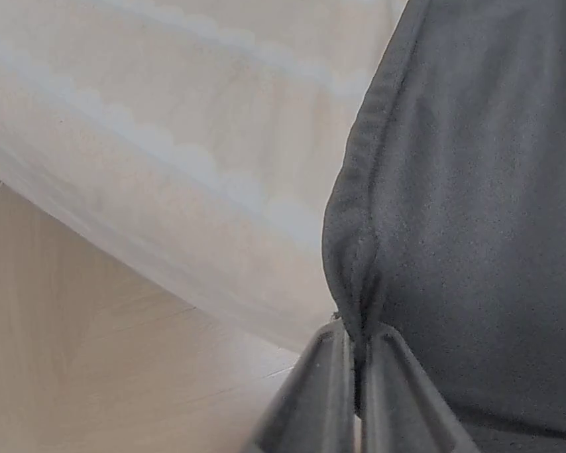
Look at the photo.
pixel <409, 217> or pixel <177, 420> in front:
pixel <409, 217>
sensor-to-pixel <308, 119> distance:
17 cm
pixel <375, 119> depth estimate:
15 cm
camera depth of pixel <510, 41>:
15 cm
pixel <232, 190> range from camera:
16 cm
